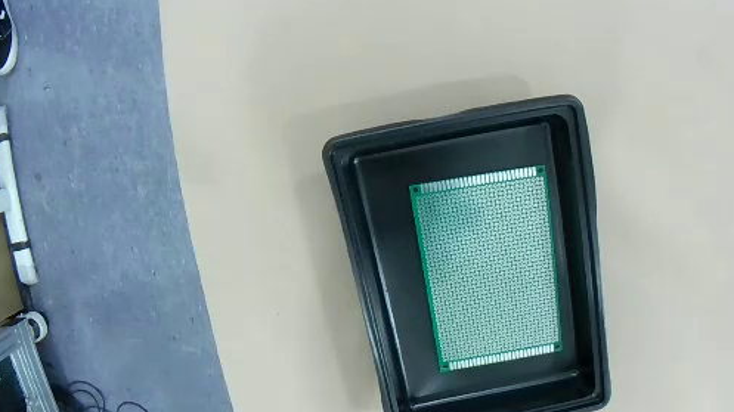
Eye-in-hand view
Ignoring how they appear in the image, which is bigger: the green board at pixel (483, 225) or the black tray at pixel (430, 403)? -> the black tray
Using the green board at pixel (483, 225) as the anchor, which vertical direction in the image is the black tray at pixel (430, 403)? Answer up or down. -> down
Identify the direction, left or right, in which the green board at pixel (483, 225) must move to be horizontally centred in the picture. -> left
